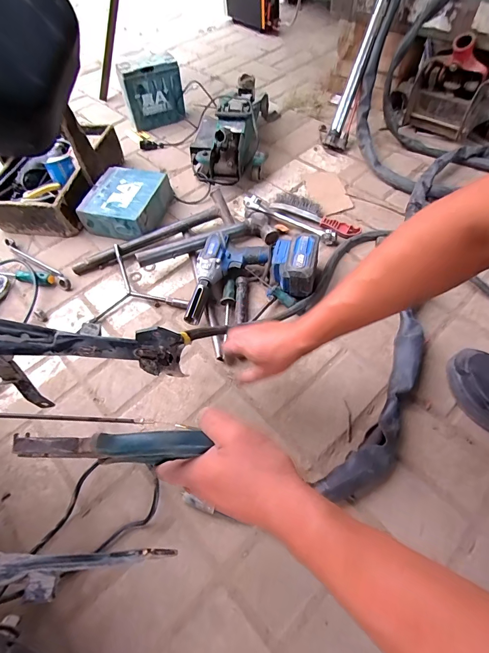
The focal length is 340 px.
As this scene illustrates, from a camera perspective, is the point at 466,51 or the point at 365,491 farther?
the point at 466,51

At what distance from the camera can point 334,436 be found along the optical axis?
21.65 inches

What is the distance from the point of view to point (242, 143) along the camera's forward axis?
88.4 cm

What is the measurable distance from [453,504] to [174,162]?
3.407ft

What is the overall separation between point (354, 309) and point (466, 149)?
83.8 cm

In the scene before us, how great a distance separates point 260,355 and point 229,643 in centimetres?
35.7

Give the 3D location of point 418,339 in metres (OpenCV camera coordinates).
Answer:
(0.294, 0.022, 0.580)

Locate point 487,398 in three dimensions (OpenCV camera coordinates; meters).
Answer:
(0.358, 0.106, 0.506)

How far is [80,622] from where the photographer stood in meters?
0.449

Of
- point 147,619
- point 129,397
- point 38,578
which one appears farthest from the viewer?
point 129,397

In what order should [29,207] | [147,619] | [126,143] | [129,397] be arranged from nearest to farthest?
[147,619] < [129,397] < [29,207] < [126,143]

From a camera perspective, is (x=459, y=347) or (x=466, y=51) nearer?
(x=459, y=347)

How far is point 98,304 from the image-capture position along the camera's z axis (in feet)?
2.400

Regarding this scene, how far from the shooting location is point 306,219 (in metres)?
0.826

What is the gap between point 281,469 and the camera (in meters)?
0.253

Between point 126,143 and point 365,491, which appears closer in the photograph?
point 365,491

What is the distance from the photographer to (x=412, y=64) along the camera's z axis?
1038mm

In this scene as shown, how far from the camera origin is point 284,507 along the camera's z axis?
9.57 inches

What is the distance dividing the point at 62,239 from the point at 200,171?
0.396 meters

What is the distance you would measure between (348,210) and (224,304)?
1.350 ft

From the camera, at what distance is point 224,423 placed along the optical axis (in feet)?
0.900

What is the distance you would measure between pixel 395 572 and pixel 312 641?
30.3cm

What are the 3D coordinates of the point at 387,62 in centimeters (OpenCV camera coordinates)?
(42.0, -77.2, 100.5)
